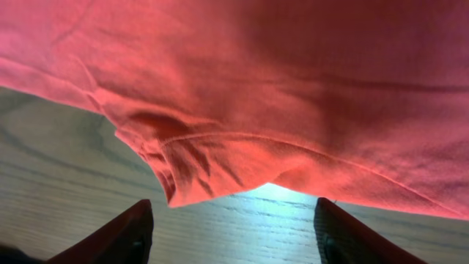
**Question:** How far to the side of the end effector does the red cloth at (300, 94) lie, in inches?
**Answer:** Should be 1.3 in right.

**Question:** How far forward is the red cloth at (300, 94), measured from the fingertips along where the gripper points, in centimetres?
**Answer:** The red cloth at (300, 94) is 4.2 cm ahead.

